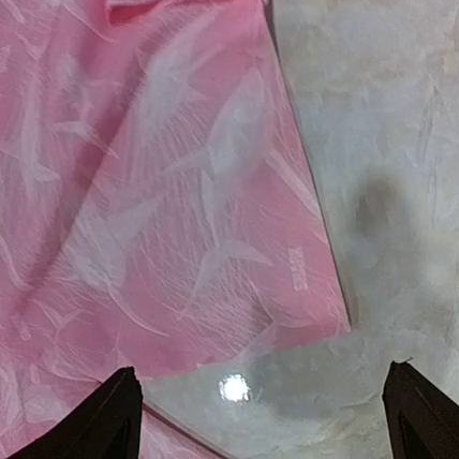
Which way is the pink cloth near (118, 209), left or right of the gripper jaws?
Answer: Left
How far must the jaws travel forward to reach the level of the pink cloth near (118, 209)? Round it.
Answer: Around 14 centimeters
